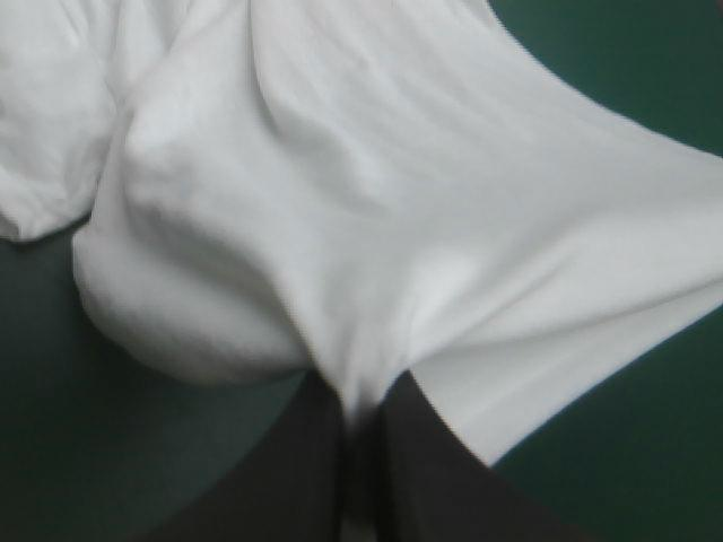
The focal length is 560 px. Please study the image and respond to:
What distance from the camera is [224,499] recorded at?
6.6 centimetres

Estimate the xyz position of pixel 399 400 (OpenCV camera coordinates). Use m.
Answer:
(0.007, 0.026, 0.093)

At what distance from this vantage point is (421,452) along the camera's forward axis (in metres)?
0.078

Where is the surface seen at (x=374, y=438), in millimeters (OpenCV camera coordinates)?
(3, 33, 95)

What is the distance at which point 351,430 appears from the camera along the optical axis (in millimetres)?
98

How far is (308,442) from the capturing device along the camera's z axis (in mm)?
81

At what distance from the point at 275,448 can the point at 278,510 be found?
16 mm

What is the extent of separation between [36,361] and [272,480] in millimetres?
247

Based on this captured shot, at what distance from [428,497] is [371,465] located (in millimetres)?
34

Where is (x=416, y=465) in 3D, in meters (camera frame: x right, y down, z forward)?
(0.008, 0.030, 0.075)

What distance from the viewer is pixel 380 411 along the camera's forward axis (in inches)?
3.61

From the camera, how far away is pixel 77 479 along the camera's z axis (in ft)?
0.856

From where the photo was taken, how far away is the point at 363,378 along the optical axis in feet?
0.336

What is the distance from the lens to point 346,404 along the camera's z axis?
0.323 feet

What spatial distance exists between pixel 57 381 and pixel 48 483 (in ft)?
0.151

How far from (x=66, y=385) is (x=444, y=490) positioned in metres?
0.256

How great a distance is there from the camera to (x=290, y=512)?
0.208ft
